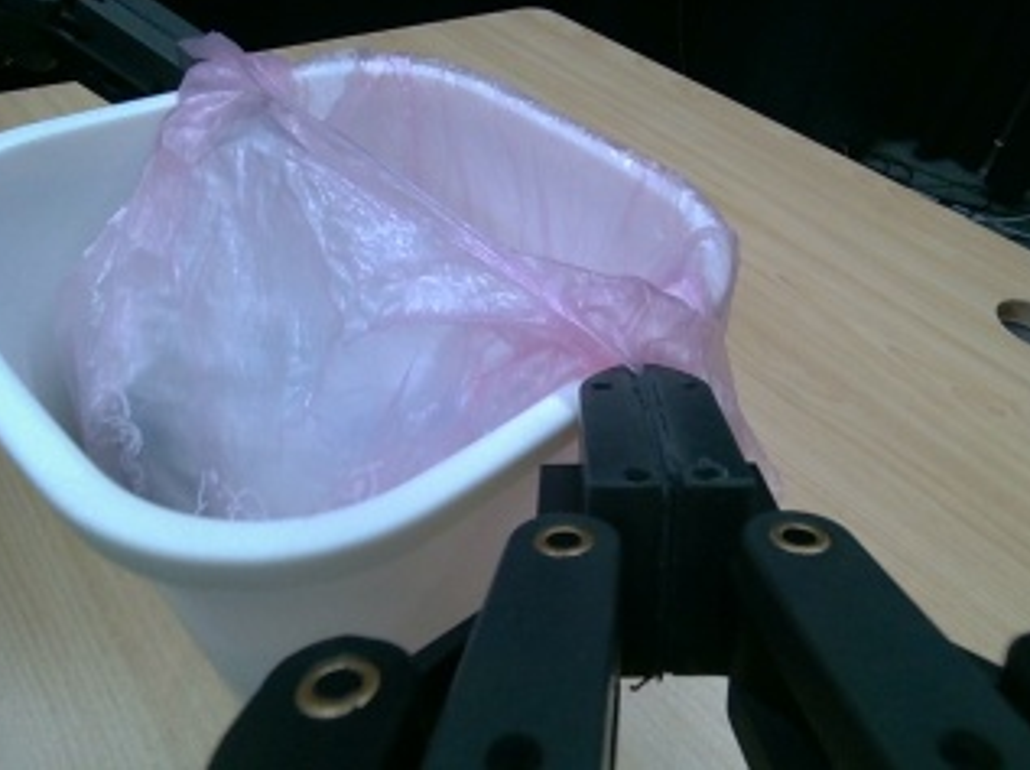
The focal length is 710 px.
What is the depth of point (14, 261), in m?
0.12
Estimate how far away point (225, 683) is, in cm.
22.0
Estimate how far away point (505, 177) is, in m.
0.18
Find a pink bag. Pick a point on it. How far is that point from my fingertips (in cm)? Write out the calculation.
Where the fingertips would meet: pixel (639, 434), depth ≈ 11.2 cm
Pink bag: pixel (342, 290), depth ≈ 15.0 cm
Forward = object depth − fingertip depth = 15.0 − 11.2 = 3.8 cm
Right of the fingertips ≈ -6.0 cm
Down from the fingertips ≈ -2.8 cm
Distance = √(forward² + right² + down²) = √(3.8² + (-6.0)² + (-2.8)²) = 7.6 cm
